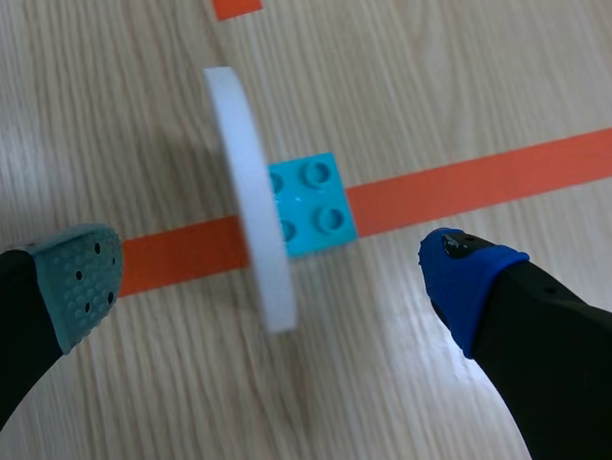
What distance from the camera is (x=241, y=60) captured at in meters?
0.165

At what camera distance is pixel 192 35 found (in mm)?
166

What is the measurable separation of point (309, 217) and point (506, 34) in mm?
123

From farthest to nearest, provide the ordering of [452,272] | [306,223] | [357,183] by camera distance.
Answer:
[357,183] > [306,223] > [452,272]

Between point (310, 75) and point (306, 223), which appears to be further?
point (310, 75)

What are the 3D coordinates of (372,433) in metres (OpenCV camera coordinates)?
(0.024, 0.074, 0.146)

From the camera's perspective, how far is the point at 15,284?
81mm

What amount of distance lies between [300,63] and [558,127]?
11.2 centimetres

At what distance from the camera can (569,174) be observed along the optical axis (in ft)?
0.541

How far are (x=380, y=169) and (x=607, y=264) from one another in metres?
0.100

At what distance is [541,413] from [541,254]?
0.336 ft

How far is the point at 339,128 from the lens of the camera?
0.163 m

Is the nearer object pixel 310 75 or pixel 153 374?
pixel 153 374

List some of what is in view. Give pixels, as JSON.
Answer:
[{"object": "teal brick", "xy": [310, 202]}, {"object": "card", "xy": [253, 230]}]

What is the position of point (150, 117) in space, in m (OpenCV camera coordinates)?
(-0.061, -0.045, 0.159)

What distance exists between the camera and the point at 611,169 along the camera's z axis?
166 millimetres

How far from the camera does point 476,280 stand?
8.9 cm

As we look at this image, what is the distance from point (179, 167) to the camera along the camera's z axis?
6.18 inches
